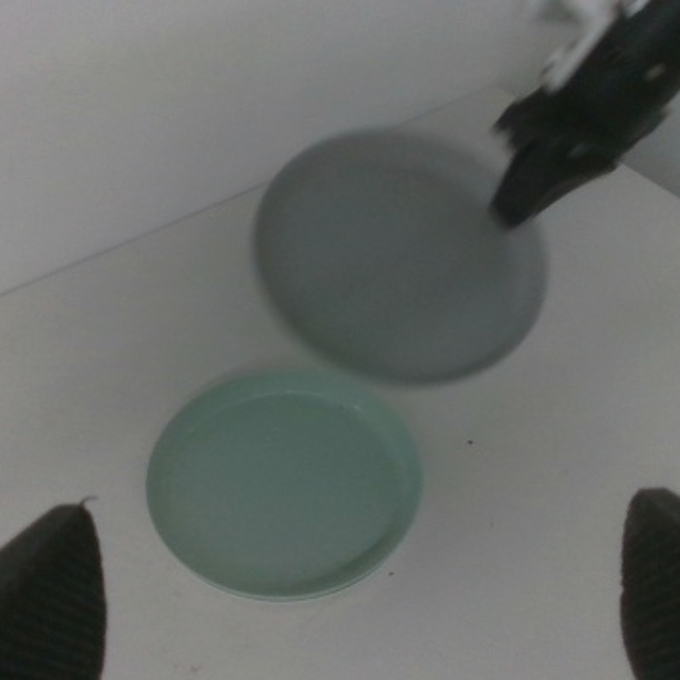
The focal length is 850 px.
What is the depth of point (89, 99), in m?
0.65
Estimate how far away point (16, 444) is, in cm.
61.2
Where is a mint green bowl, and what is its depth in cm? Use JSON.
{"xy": [286, 471], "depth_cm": 59.4}
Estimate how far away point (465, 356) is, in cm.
48.0
